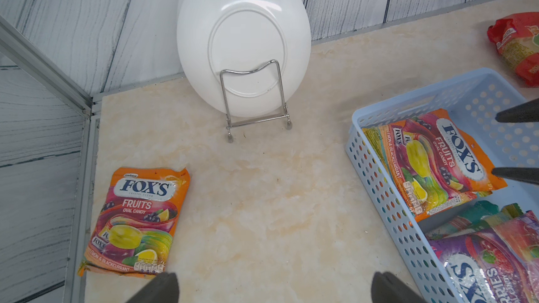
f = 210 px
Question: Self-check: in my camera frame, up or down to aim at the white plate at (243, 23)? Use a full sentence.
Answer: To aim directly at the white plate, the end effector must shift, in its own camera frame, up.

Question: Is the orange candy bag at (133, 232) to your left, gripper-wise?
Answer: Yes.

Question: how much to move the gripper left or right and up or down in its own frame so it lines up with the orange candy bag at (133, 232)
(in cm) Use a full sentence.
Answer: The alignment correction needed for the orange candy bag at (133, 232) in the tool frame is 19.7 cm to the left and 14.3 cm down.

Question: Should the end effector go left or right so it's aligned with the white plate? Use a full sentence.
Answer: In the photo, the white plate is found to the left of the gripper.

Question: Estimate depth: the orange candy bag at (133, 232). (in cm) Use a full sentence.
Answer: Looking through the camera, the orange candy bag at (133, 232) is about 30.9 cm away.

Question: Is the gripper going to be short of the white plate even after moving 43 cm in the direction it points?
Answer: No.

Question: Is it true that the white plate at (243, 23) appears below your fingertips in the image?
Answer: No.

